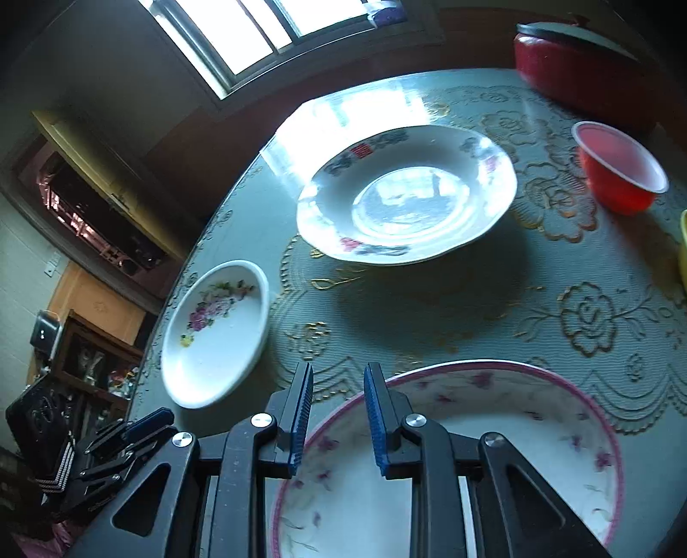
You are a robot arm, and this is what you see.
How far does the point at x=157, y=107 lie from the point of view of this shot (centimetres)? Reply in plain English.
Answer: In camera coordinates, the point at x=157, y=107 has a depth of 114cm.
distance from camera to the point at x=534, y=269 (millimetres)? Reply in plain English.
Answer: The point at x=534, y=269 is at a depth of 158mm.
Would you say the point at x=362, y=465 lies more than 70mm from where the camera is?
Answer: yep
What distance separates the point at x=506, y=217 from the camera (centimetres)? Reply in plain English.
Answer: Relative to the camera, the point at x=506, y=217 sits at a depth of 19cm.
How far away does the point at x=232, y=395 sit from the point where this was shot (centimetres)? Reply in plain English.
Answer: The camera sees the point at x=232, y=395 at a depth of 21cm.
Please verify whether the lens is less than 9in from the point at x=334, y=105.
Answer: nope
